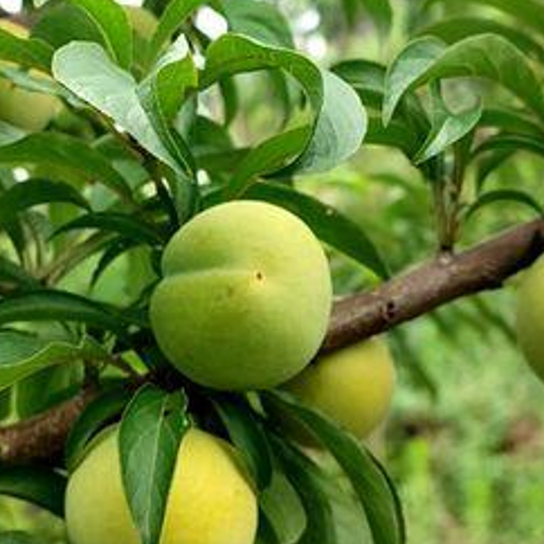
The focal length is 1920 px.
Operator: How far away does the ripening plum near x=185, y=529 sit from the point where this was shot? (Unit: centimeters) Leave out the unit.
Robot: 48.0
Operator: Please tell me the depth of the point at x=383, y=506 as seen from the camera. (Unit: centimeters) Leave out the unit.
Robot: 50.4
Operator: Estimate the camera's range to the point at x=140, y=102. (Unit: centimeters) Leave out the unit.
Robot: 43.8
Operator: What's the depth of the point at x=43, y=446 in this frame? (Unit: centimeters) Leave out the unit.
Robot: 51.7
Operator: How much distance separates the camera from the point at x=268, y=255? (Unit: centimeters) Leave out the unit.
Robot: 46.6
